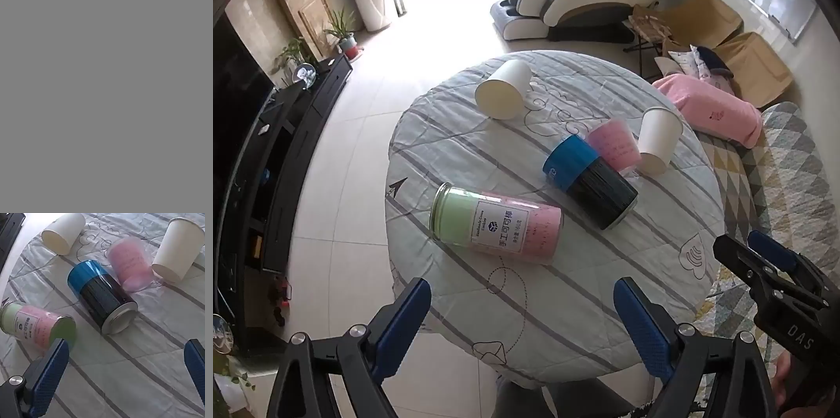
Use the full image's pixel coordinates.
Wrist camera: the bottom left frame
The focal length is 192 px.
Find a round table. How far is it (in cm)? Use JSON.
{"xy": [145, 405], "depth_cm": 23.0}
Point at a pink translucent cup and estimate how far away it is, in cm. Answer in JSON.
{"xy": [129, 262], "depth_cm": 28.2}
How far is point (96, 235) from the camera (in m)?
0.40
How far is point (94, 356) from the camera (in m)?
0.28
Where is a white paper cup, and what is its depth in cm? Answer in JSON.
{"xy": [63, 233], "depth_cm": 34.5}
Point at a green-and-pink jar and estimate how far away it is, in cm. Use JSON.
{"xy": [35, 323], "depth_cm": 25.7}
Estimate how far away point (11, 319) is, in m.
0.27
